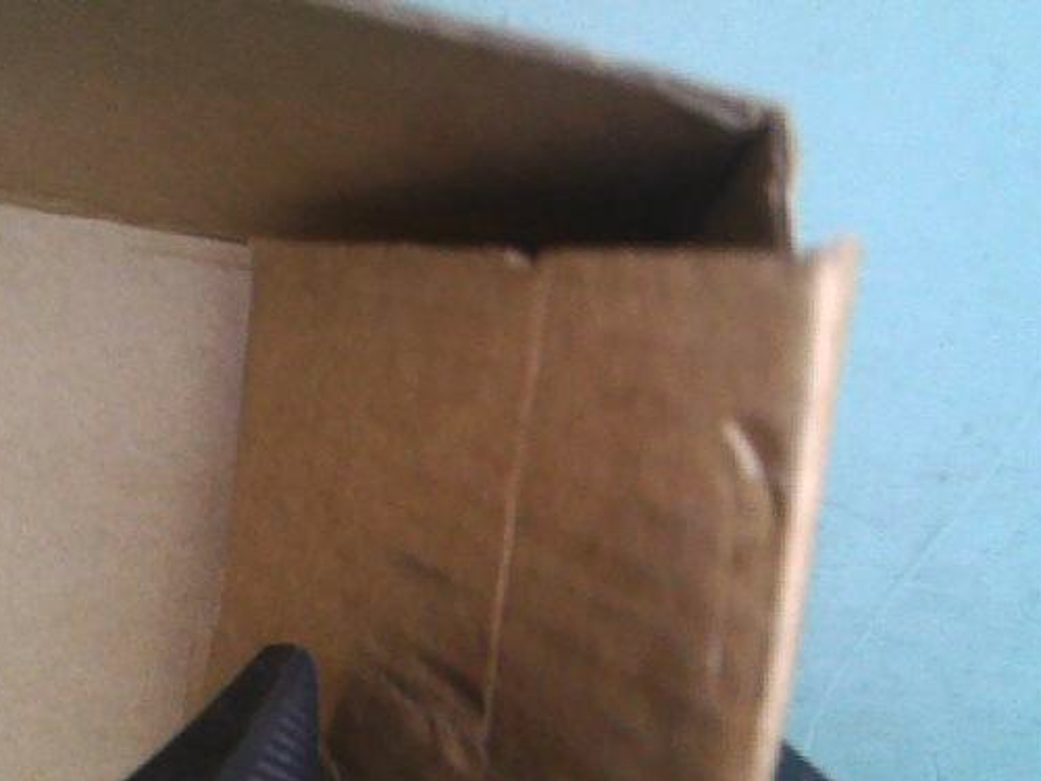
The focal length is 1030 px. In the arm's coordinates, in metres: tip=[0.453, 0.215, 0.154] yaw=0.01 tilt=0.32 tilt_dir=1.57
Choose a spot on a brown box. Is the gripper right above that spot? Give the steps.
Brown box: at (546, 334)
Going straight down, the gripper lands at: (479, 721)
Offset right in the image ≈ 0.004 m
Offset up in the image ≈ 0.044 m
Image right, in the arm's axes = (cos(yaw), sin(yaw)) = (cos(0.01), sin(0.01)) = (1.000, 0.010)
Image up, in the arm's axes = (-sin(yaw), cos(yaw)) = (-0.010, 1.000)
Move = offset right × image right + offset up × image up = 0.004 × (1.000, 0.010) + 0.044 × (-0.010, 1.000) = (0.004, 0.044) m
New position = tip + move = (0.453, 0.215) + (0.004, 0.044) = (0.457, 0.259) m
Distance to move = √(0.004² + 0.044²) = 0.044 m
Lined up (within 0.02 m)? 0.044 ≥ 0.02, so no
